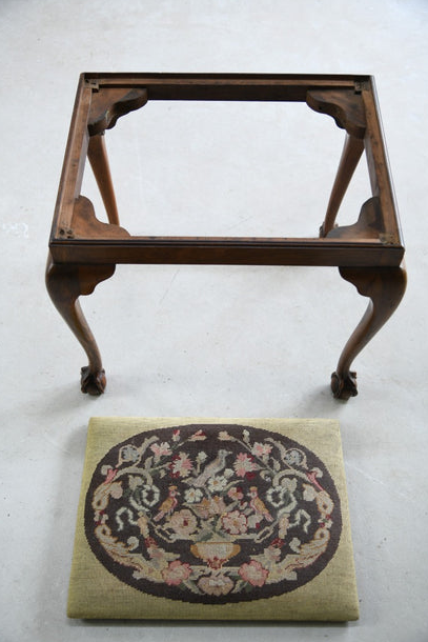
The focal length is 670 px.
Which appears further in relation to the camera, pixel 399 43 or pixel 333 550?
pixel 399 43

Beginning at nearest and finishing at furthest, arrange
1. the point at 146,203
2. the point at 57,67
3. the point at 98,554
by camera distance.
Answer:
the point at 98,554
the point at 146,203
the point at 57,67

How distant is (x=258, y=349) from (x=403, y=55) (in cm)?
144

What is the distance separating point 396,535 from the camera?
1.44m

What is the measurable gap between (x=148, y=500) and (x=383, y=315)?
25.0 inches

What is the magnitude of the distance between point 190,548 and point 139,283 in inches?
30.0

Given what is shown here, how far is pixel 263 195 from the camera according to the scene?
2064 millimetres

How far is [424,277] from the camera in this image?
1.89 metres

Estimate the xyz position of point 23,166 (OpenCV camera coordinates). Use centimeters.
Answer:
(-60, -48, 211)

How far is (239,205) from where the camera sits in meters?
2.03

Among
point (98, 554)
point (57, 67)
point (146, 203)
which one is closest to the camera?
point (98, 554)

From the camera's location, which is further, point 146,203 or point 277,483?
point 146,203

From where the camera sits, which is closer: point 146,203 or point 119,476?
point 119,476

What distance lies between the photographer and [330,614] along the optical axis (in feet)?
4.33

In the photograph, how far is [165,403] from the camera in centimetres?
163

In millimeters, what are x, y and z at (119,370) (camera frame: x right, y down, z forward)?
(-239, 126, 1690)

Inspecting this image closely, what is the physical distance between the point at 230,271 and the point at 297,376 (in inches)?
15.2

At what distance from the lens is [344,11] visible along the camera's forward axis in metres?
2.65

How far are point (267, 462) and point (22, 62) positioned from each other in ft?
5.78

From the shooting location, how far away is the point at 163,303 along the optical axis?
1814 mm

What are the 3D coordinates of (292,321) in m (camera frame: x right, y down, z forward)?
(0.21, 0.00, 1.79)

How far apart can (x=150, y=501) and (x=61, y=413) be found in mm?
330

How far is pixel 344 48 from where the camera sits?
251 centimetres
